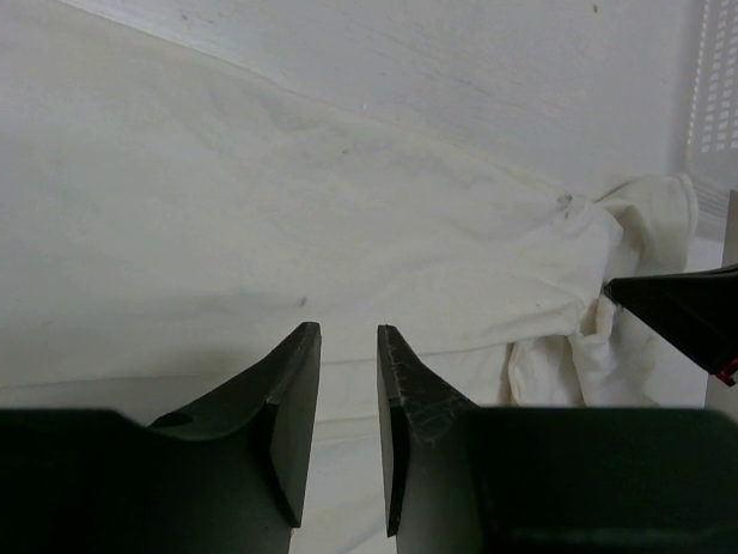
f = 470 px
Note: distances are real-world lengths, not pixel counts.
[request] Please give distance of the spot at (217,266) from the spot at (53,260). Answer in a sentence.
[reply] In the real scene, the spot at (217,266) and the spot at (53,260) are separated by 58 mm, point to point.
[request] Where along the depth axis is the spot at (217,266), counting from the camera? Answer in a sentence.
[reply] Seen from the camera, the spot at (217,266) lies at a depth of 196 mm.
[request] Depth of the spot at (425,247) from the viewer? Answer in a sentence.
[reply] The camera sees the spot at (425,247) at a depth of 269 mm.
[request] Could you work out the distance between the spot at (425,247) and the spot at (129,491)? Answer in a sentence.
[reply] From the spot at (425,247) to the spot at (129,491) it is 237 mm.
[request] Which lies at the greater depth: the spot at (446,172) or the spot at (32,68)? Answer in a sentence.
[reply] Measured from the camera, the farther of the spot at (446,172) and the spot at (32,68) is the spot at (446,172).
